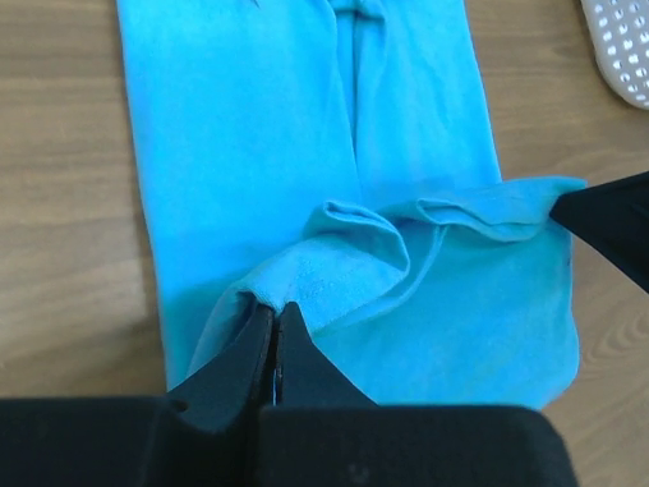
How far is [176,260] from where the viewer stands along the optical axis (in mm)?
191

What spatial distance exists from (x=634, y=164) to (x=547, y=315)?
0.22 metres

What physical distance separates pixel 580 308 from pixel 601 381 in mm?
50

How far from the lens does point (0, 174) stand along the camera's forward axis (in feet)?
0.55

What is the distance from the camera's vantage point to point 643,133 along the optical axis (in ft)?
1.39

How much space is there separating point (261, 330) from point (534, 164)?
275 millimetres

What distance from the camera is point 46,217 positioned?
0.17m

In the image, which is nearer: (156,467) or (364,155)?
(156,467)

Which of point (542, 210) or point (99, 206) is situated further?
point (542, 210)

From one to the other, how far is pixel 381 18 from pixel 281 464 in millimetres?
272

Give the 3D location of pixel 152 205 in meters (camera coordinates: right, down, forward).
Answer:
(-0.067, -0.015, 0.191)

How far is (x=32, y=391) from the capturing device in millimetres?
162

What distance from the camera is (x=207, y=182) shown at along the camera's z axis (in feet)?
0.67

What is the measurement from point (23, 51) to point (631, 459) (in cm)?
41.3

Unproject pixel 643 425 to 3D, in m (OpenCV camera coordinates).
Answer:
(0.220, 0.126, 0.351)

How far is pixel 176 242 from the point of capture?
19.2 centimetres

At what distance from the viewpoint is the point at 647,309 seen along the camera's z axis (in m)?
0.38

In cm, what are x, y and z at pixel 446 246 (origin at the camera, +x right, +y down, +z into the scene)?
(5.7, 0.1, 23.6)

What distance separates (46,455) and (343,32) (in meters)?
0.26

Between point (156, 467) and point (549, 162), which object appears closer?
point (156, 467)

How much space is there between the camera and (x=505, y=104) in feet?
1.08

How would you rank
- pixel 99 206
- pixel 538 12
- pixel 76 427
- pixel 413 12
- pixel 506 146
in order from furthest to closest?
1. pixel 538 12
2. pixel 506 146
3. pixel 413 12
4. pixel 99 206
5. pixel 76 427

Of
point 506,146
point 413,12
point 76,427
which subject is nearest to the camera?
point 76,427
